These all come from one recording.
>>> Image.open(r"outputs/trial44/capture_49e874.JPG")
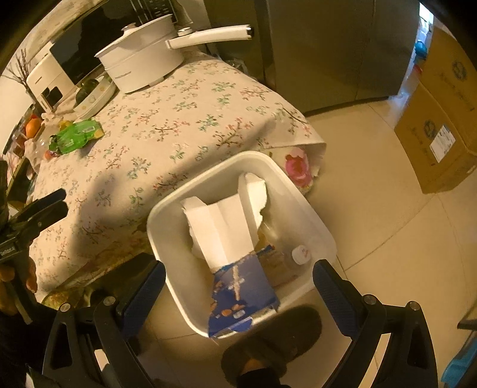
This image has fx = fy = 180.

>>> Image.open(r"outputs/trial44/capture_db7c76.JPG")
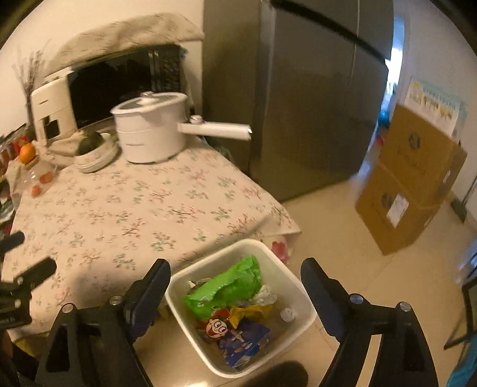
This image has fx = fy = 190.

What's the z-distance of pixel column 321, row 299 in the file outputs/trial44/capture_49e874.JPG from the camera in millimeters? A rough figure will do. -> Roughly 408 mm
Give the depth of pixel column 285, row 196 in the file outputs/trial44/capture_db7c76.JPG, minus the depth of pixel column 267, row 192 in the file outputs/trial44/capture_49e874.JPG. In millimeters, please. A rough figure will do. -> 484 mm
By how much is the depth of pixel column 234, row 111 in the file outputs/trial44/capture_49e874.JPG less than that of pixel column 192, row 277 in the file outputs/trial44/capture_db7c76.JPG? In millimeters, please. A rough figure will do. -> 84 mm
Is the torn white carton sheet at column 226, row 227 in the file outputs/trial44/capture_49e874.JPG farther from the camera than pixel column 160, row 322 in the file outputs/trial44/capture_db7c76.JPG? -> No
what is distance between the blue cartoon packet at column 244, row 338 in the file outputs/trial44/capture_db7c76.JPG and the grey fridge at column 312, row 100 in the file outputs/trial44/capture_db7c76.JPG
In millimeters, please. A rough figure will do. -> Roughly 701 mm
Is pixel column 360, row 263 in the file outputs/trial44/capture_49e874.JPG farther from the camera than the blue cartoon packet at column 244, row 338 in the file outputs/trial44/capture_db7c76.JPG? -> Yes
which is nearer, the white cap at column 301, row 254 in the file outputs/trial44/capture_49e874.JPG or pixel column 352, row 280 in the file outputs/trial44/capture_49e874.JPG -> The white cap at column 301, row 254 in the file outputs/trial44/capture_49e874.JPG
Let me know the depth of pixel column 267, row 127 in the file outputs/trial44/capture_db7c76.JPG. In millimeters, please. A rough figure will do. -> Roughly 562 mm
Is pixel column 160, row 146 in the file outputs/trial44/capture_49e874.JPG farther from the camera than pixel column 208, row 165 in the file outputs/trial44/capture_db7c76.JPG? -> No
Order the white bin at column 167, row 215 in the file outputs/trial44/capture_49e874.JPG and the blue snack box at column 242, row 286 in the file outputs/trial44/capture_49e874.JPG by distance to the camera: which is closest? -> The blue snack box
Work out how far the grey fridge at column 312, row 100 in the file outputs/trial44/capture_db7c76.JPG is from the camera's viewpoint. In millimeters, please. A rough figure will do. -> Roughly 574 mm
